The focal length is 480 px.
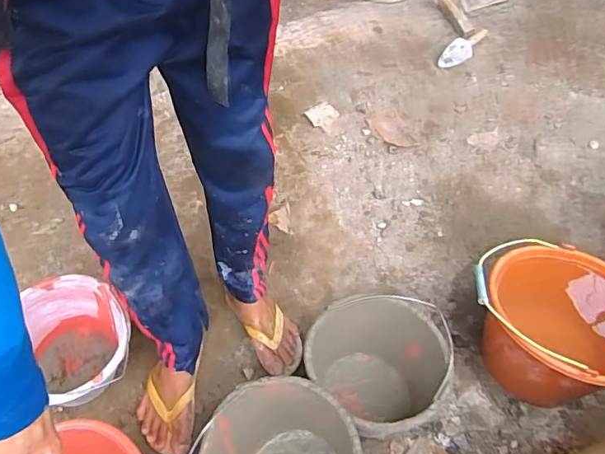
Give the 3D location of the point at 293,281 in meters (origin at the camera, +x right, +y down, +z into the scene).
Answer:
(-0.026, 0.124, 1.131)

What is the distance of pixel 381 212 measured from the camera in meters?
1.284

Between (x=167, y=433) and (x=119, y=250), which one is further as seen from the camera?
(x=167, y=433)

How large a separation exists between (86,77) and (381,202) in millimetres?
943

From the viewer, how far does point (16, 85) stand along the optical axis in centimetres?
45.2

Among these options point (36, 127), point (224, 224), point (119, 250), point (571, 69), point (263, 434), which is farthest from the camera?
point (571, 69)

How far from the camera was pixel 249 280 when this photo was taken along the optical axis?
94.2 centimetres

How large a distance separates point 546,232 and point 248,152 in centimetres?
91.6

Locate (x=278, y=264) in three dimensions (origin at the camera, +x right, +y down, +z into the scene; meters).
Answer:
(-0.064, 0.088, 1.160)

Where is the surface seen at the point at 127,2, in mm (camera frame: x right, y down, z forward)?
(-174, -224, 443)

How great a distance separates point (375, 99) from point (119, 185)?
3.985 ft

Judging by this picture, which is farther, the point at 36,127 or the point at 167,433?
the point at 167,433

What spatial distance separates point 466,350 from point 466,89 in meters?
0.992

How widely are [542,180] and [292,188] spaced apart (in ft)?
2.264

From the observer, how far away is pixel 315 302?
1091 millimetres

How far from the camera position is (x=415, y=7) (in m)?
2.037

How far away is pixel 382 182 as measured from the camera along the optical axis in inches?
53.44

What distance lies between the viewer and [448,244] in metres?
1.225

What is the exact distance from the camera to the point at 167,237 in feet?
2.301

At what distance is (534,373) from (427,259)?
0.362m

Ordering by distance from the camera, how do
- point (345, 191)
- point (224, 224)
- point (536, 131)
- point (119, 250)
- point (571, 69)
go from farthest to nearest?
point (571, 69) → point (536, 131) → point (345, 191) → point (224, 224) → point (119, 250)

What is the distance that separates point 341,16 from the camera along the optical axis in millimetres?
1915

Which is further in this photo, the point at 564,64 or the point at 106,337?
the point at 564,64
